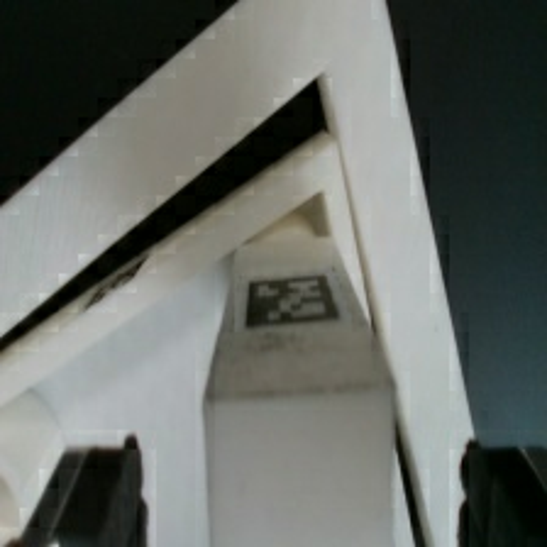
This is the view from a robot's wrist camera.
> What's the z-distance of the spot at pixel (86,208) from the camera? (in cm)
It's roughly 12 cm from the lens.
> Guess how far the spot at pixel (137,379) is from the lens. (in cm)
That's 16 cm.
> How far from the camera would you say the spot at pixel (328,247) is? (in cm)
Estimated at 12 cm.
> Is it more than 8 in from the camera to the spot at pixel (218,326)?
No.
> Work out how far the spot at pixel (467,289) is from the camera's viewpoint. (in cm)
Roughly 15 cm from the viewpoint.
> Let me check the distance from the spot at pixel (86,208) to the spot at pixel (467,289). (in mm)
Roughly 138 mm in a straight line.
